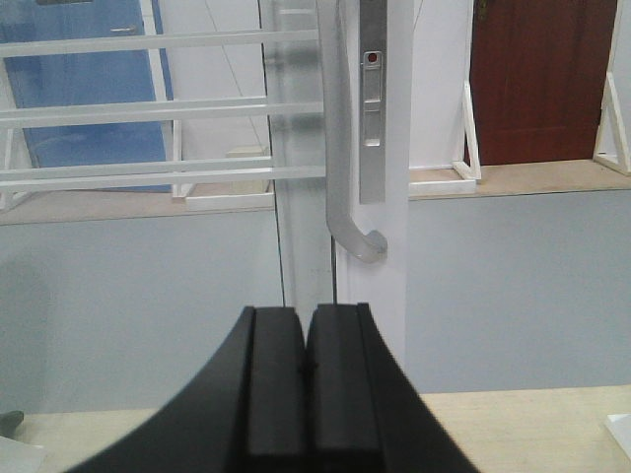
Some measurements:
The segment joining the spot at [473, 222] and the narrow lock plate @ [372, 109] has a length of 81.2 inches.
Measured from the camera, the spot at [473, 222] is 94.1 inches away.
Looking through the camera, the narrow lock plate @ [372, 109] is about 18.8 inches away.
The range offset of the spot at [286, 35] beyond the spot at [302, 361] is 14.3 inches.
